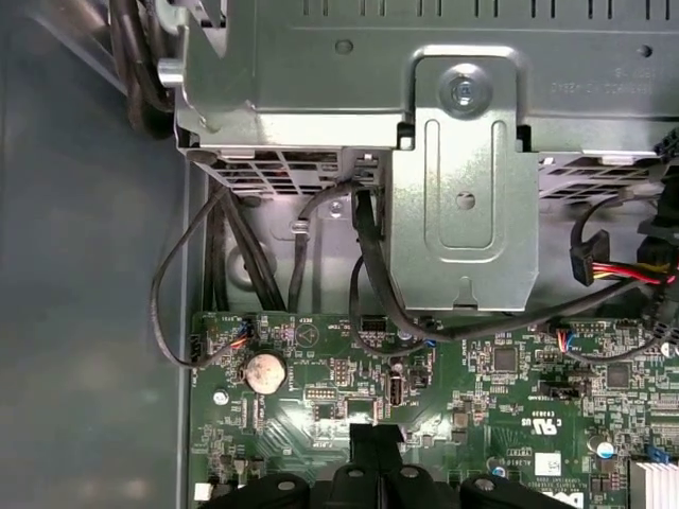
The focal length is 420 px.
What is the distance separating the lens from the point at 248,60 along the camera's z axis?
129 mm

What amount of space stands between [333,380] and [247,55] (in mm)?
155

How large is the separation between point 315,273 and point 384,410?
3.20 inches

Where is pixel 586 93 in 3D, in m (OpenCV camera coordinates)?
(0.082, -0.055, 0.138)

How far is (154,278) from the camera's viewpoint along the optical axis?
0.18 meters

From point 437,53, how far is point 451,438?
0.18 m

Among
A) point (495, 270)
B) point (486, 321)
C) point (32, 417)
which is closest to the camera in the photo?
point (32, 417)

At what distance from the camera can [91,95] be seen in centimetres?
13.5

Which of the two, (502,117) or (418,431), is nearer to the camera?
(502,117)

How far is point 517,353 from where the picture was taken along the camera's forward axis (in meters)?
0.21

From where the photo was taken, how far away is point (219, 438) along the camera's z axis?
21.6 centimetres

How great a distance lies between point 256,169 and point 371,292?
9.6 centimetres

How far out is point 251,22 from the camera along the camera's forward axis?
13.5cm

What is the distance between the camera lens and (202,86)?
0.09 m

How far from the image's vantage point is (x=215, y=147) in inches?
5.63

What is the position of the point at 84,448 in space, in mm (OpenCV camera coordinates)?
(-82, 60, 133)

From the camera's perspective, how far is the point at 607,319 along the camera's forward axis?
215mm

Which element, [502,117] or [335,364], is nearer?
[502,117]

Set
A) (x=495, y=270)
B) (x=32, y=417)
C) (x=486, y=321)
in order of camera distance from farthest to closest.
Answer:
(x=486, y=321) → (x=495, y=270) → (x=32, y=417)

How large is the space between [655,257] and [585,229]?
0.231 feet

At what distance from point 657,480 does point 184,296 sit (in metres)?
0.25

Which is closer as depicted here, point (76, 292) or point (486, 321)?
point (76, 292)

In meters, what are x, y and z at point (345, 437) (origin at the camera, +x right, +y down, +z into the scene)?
(0.003, 0.091, 0.215)
